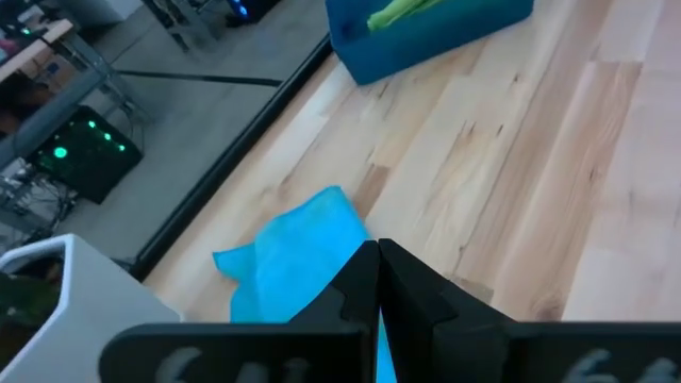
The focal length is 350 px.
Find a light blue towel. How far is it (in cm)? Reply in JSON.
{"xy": [284, 266], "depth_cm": 30.3}
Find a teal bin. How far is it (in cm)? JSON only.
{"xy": [379, 52], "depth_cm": 43.3}
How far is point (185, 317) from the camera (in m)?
0.353
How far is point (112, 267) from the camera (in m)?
0.279
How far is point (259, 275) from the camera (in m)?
0.306
